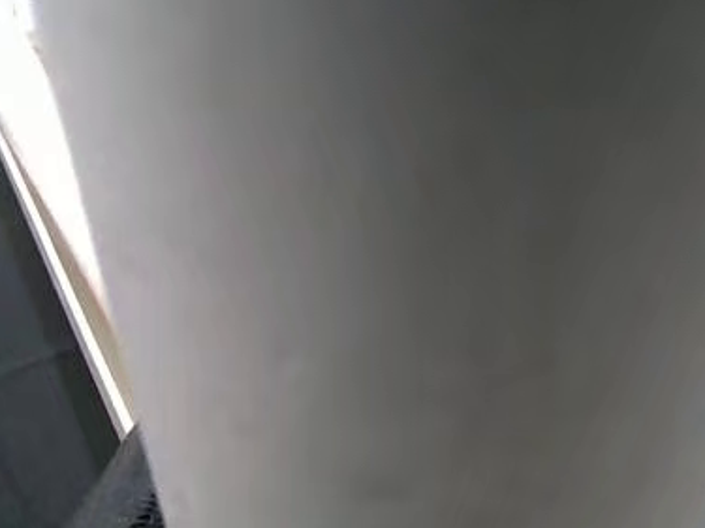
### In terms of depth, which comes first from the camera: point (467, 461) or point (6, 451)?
point (467, 461)

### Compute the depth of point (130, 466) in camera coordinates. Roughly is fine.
72 mm

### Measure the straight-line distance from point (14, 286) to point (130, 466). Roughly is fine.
392 mm

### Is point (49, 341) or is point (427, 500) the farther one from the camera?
point (49, 341)

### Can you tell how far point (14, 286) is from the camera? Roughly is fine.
424 mm

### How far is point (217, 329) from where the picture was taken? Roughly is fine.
47 mm

